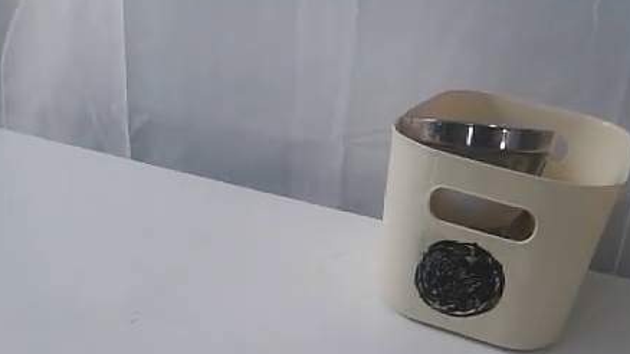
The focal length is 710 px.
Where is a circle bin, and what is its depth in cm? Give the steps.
Pixel: (502, 220)
Opposite edges: (387, 192), (596, 244)
Apparent span = sqrt((596 - 387)^2 + (244 - 192)^2) = 215 px
True span: about 15.4 cm
Distance = focal length * true span / apparent span = 710 * 15.4 / 215 = 50.9 cm
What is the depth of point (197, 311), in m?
0.524
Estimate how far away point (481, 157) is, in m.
0.505
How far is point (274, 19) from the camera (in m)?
0.754
